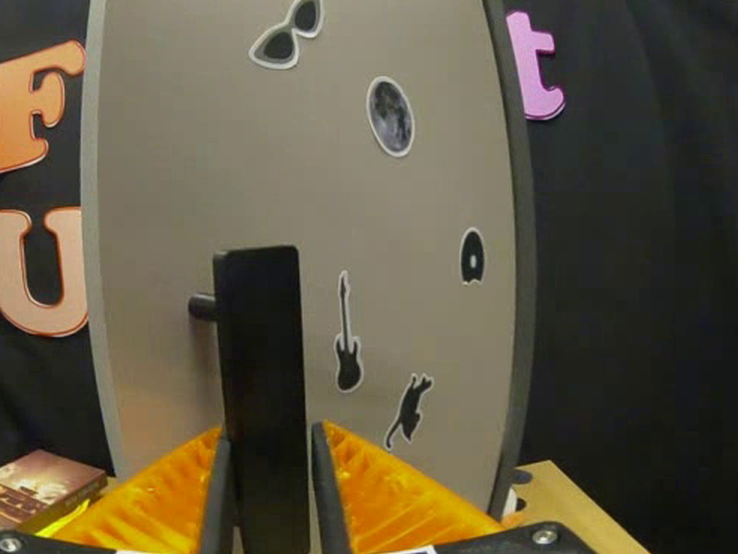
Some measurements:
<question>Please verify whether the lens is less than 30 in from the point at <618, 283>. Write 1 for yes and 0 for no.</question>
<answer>0</answer>
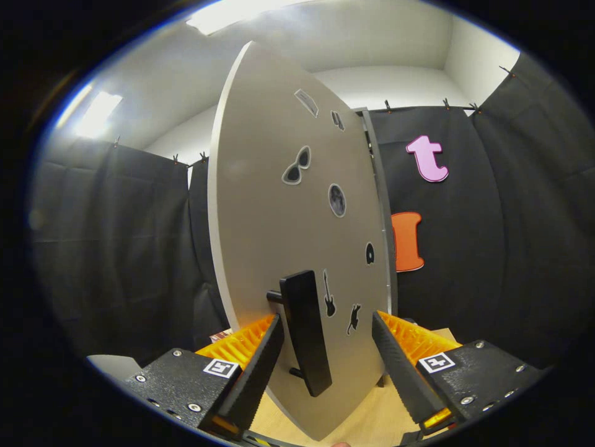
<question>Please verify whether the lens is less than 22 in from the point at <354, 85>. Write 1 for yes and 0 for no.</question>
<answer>0</answer>
